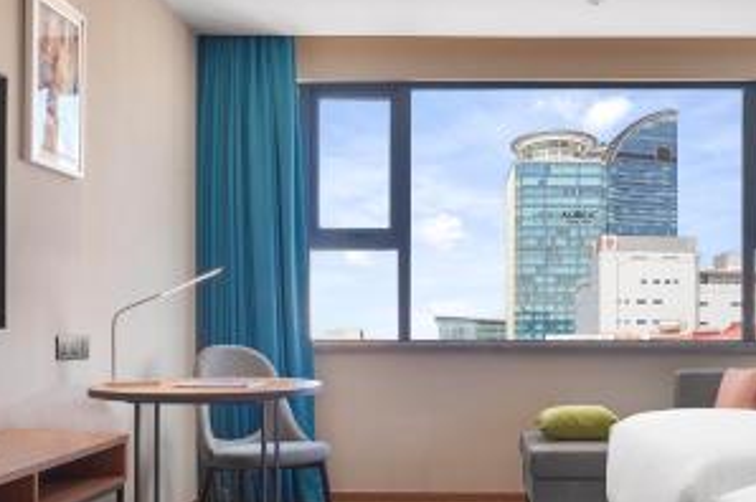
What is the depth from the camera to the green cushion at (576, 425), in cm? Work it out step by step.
Edge pixels: (536, 421), (616, 421)
Real size parallel to the image plane ≈ 38.1 cm
Size in the image = 616 − 536 = 80 px
Focal length ≈ 950 px
Depth = focal length × real size / size in the image = 950 × 38.1 / 80 = 452.4 cm
